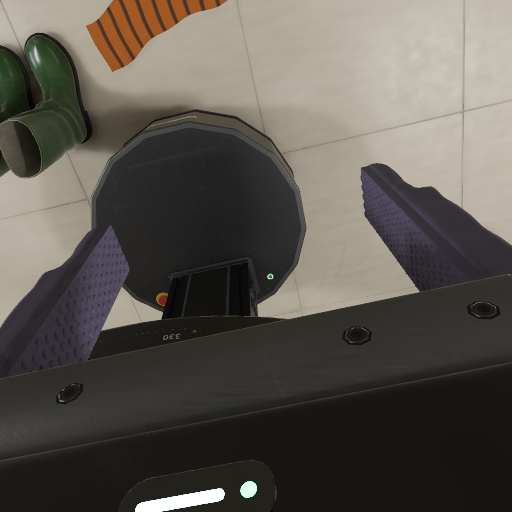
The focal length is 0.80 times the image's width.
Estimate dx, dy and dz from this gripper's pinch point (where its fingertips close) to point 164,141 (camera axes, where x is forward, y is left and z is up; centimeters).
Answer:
(83.3, 21.8, 26.7)

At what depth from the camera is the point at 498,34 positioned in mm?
1162

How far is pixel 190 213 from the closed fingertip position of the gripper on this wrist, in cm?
94.3

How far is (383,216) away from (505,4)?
52.97 inches

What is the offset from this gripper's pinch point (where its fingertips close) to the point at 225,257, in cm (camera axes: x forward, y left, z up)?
(98.9, 7.9, -2.0)

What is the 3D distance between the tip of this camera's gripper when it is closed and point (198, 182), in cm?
91.2

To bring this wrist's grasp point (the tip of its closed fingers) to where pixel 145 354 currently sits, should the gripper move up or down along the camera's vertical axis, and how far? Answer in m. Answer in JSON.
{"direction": "down", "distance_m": 0.034}

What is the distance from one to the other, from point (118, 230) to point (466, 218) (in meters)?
1.097

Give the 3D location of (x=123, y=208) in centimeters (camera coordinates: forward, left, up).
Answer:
(109.4, 35.1, 12.6)

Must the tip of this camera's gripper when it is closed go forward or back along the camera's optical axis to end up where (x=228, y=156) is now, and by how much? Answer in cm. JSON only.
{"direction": "forward", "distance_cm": 85.6}

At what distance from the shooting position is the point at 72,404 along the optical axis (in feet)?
0.227

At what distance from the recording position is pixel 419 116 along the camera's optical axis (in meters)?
1.258

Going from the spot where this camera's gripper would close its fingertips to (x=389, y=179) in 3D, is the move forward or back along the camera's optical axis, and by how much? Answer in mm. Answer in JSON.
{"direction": "back", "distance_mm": 30}

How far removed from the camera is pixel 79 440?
0.062m

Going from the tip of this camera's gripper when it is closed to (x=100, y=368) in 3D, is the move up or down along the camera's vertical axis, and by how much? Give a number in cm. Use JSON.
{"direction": "down", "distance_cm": 3.7}

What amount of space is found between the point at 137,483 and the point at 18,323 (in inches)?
3.44

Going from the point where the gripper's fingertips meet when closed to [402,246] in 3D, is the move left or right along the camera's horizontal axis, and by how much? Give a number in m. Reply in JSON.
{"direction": "right", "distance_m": 0.056}

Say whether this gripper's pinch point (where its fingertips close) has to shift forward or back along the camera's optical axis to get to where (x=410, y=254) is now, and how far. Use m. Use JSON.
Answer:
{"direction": "back", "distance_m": 0.053}

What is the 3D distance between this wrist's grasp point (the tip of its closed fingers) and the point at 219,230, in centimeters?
95.5

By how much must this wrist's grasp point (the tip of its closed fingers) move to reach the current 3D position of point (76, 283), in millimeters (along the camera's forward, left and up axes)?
(-42, 55, -25)
